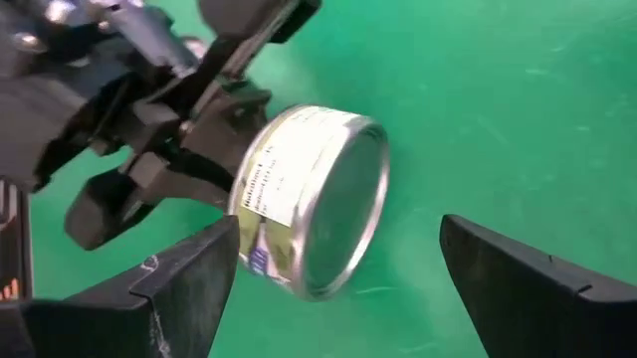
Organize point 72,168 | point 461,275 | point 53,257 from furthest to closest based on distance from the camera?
point 72,168 → point 53,257 → point 461,275

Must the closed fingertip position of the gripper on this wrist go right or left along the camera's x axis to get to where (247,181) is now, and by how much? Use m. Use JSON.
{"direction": "left", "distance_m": 0.038}

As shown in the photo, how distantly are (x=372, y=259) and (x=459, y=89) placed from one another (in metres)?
0.108

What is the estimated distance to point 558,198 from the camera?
0.148m

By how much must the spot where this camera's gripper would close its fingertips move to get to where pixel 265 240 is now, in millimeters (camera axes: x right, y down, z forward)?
(-30, 6, 15)

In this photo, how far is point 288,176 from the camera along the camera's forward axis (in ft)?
0.402

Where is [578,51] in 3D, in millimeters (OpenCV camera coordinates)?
(134, -64, 164)

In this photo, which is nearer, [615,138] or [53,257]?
[615,138]

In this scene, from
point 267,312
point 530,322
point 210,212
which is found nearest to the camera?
point 530,322

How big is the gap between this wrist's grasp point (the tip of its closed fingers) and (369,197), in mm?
67

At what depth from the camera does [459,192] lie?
16.7 cm

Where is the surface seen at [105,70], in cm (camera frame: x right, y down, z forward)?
(-7.5, -3.8, 11.4)

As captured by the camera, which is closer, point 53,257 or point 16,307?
point 16,307

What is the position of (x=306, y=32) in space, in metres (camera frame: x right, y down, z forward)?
(-0.008, -0.112, 0.250)

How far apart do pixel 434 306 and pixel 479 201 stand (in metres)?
0.057

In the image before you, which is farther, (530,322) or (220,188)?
(220,188)

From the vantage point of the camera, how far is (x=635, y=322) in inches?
1.93

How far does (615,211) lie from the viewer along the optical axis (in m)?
0.138

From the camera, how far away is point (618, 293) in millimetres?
59

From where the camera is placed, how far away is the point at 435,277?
16.0 cm

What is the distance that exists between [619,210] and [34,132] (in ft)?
0.737

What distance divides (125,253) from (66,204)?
0.113 metres

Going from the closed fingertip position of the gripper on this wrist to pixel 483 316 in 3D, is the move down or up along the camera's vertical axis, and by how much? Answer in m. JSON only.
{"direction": "down", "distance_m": 0.019}

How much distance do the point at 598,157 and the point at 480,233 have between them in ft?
0.346

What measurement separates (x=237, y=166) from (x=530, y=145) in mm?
146

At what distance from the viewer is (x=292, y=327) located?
183 mm

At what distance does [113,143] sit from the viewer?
14.5cm
